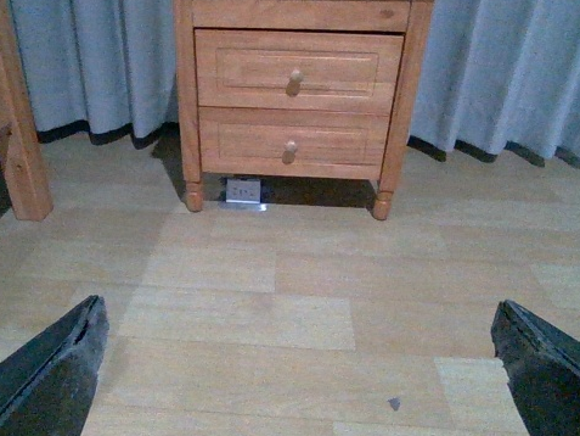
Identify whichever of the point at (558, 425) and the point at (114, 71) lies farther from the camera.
The point at (114, 71) is deeper.
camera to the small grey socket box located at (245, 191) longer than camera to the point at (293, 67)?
Yes
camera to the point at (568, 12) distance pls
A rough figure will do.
That's 113 centimeters.
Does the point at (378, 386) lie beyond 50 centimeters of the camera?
Yes
